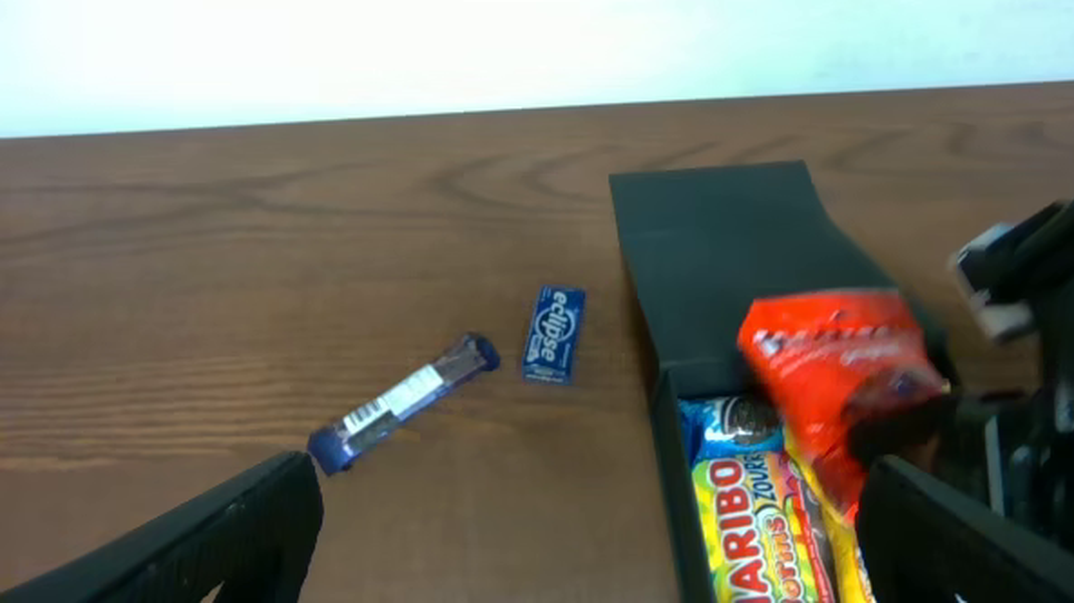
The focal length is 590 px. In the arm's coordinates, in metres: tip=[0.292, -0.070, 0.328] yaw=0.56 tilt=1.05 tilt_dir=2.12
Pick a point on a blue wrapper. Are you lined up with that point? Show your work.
Blue wrapper: pixel (556, 319)
Spot straight below the gripper: below the image
Gap right in the image ≈ -0.013 m
Gap up in the image ≈ 0.207 m
Image right, in the arm's axes = (cos(yaw), sin(yaw)) = (cos(0.56), sin(0.56)) = (0.847, 0.531)
Image up, in the arm's axes = (-sin(yaw), cos(yaw)) = (-0.531, 0.847)
Move = gap right × image right + gap up × image up = -0.013 × (0.847, 0.531) + 0.207 × (-0.531, 0.847) = (-0.121, 0.168) m
Target = tip + move = (0.292, -0.070) + (-0.121, 0.168) = (0.171, 0.098) m
Distance to move = √((-0.121)² + 0.168²) = 0.207 m
Lined up (within 0.02 m)? 0.207 ≥ 0.02, so no
